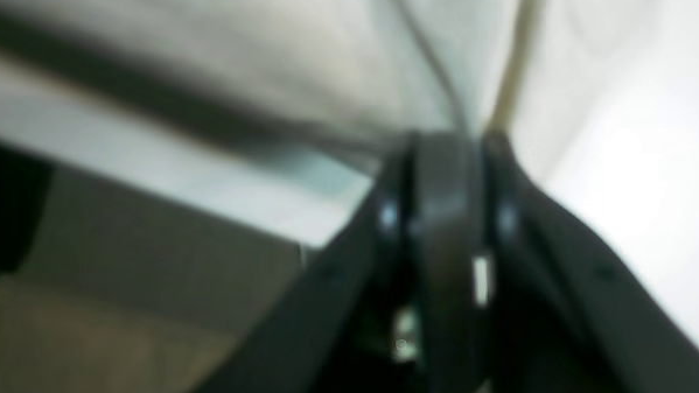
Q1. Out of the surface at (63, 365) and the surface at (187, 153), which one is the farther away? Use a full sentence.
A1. As for the surface at (63, 365) and the surface at (187, 153), the farther away is the surface at (63, 365).

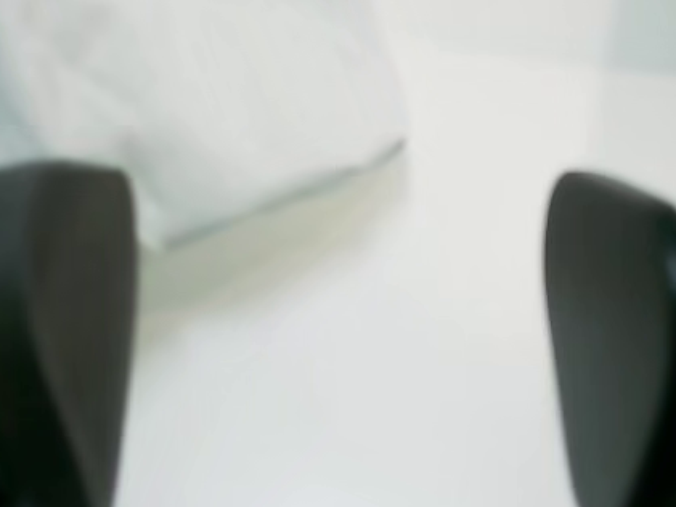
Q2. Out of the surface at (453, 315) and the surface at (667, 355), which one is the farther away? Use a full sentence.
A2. As for the surface at (453, 315) and the surface at (667, 355), the farther away is the surface at (453, 315).

